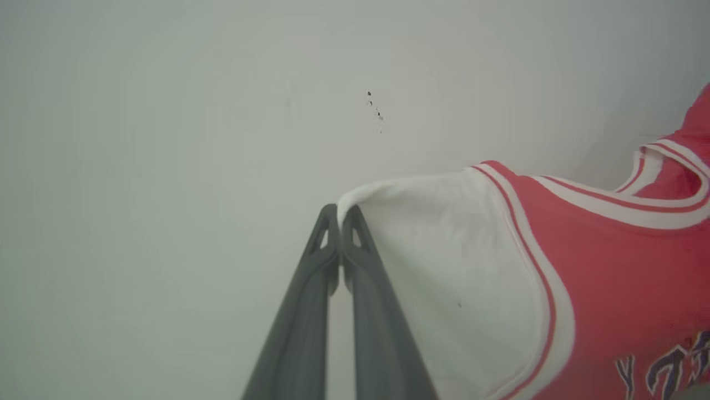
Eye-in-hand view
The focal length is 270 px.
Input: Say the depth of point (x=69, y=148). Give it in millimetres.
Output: about 277 millimetres
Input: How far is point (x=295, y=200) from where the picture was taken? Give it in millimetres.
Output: about 345 millimetres
